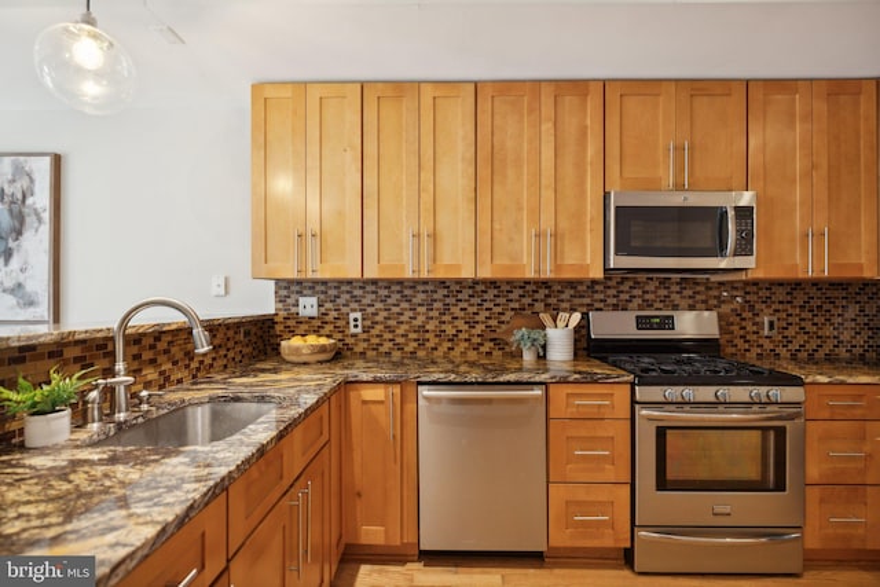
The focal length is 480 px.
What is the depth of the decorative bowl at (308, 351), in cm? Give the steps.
Edge pixels: (279, 352), (337, 351)
Physical span ≈ 28.1 cm
Span in pixels = √((337 - 279)² + (352 - 351)²) = 58 px
Distance = focal length · physical span / span in pixels = 480 · 28.1 / 58 = 232.6 cm
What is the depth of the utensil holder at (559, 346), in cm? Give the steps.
Edge pixels: (559, 328), (559, 361)
Physical span ≈ 17.1 cm
Span in pixels = 361 - 328 = 33 px
Distance = focal length · physical span / span in pixels = 480 · 17.1 / 33 = 248.7 cm
